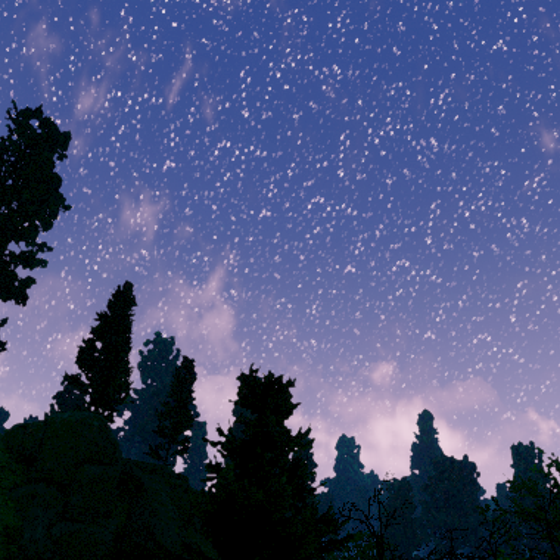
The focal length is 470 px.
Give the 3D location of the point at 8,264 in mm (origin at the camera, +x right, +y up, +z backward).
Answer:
(-27713, 1289, -47564)

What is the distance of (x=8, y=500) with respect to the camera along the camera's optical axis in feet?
76.6

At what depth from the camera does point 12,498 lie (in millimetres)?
23447

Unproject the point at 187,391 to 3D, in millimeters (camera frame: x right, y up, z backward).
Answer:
(-11516, -13944, -56288)

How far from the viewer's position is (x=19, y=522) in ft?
73.8

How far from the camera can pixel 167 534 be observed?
25.5 m

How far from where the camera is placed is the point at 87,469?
84.5ft

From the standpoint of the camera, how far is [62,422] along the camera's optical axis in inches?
1087

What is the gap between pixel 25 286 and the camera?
49561 millimetres

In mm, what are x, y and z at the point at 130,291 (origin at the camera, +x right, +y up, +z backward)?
(-14222, -1305, -44238)

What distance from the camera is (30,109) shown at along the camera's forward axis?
60.5 meters

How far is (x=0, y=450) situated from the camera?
2687cm
